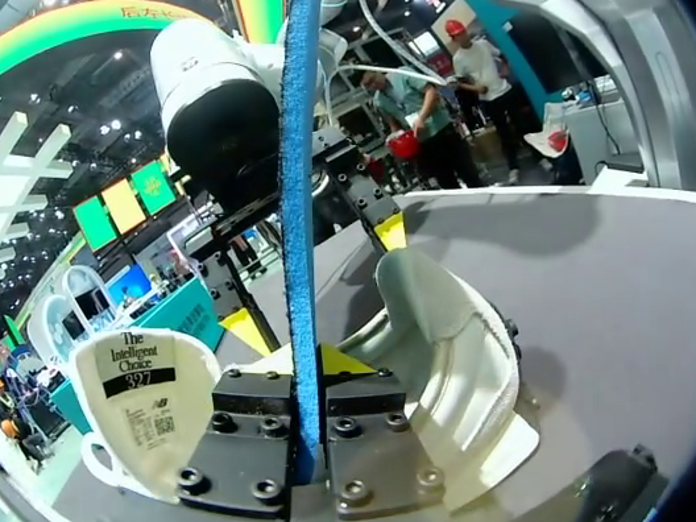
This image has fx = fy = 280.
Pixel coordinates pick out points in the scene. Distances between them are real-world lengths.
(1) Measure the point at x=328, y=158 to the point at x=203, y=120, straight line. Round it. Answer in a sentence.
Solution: Between the point at x=328, y=158 and the point at x=203, y=120, the distance is 8 cm.
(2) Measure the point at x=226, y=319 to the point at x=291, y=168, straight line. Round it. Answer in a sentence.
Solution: Between the point at x=226, y=319 and the point at x=291, y=168, the distance is 12 cm.
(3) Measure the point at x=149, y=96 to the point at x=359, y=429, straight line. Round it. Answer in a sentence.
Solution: Between the point at x=149, y=96 and the point at x=359, y=429, the distance is 642 cm.
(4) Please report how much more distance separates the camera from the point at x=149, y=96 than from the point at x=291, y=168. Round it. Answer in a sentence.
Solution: In this image, the point at x=149, y=96 is behind the point at x=291, y=168 by roughly 378 cm.
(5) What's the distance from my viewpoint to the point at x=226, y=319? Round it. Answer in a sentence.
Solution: The distance between the lens and the point at x=226, y=319 is 15 cm.
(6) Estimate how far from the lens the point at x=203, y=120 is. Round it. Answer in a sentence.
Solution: Seen from the camera, the point at x=203, y=120 lies at a depth of 11 cm.
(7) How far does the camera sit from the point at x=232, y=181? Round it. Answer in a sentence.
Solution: The z-distance from the camera to the point at x=232, y=181 is 16 cm.
